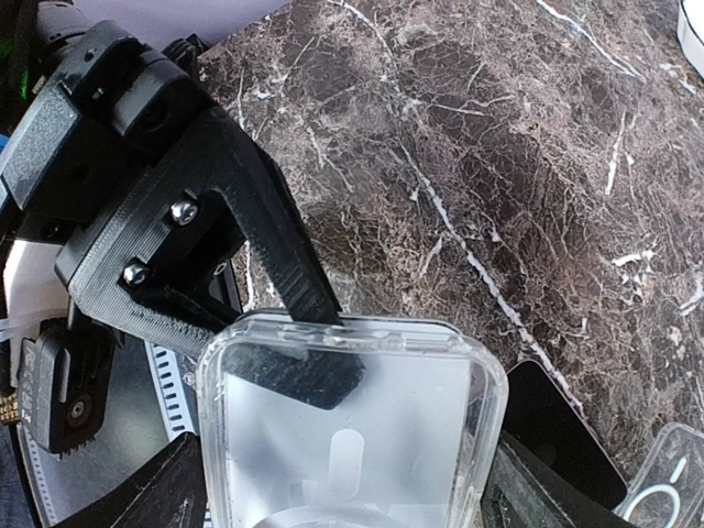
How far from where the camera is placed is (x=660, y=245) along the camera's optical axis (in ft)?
0.720

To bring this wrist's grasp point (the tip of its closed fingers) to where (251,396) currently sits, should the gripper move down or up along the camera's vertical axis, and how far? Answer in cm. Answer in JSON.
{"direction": "up", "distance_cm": 2.1}

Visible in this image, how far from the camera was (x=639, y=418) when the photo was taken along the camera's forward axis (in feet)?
0.668

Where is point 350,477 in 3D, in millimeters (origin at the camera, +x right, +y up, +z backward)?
(2, -51, -81)

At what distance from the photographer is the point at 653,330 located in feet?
0.695

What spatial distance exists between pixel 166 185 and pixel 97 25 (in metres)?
0.044

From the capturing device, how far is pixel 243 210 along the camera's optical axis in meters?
0.087

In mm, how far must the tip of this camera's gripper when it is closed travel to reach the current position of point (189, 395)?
283

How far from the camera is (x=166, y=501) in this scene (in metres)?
0.069

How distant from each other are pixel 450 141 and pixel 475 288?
12.2 cm

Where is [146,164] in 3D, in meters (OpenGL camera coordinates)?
(-0.048, 0.025, -0.082)

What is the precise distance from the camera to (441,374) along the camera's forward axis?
0.079 metres

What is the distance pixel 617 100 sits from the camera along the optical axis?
0.246 metres

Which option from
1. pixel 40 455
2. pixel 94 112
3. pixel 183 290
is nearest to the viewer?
pixel 94 112

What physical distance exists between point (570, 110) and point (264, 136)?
0.284 meters

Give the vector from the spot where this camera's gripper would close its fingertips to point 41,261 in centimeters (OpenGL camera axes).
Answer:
(-9.9, 5.3, -0.3)

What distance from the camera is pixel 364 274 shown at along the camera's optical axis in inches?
11.57

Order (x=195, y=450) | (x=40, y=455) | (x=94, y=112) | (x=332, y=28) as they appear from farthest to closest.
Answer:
(x=40, y=455) > (x=332, y=28) > (x=195, y=450) > (x=94, y=112)

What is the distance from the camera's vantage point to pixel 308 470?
0.082 meters

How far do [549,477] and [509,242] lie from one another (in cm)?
22.2

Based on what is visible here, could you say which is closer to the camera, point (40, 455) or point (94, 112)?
point (94, 112)

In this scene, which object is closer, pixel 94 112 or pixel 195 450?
pixel 94 112

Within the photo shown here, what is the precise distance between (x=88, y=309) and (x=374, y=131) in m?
0.279

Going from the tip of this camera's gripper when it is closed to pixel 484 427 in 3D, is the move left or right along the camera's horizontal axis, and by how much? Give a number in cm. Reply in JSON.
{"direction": "right", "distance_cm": 3.3}

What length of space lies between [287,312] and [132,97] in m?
0.064

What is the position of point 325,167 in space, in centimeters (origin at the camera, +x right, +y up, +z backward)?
(-1.4, 8.5, -32.3)

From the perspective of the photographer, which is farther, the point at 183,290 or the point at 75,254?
the point at 183,290
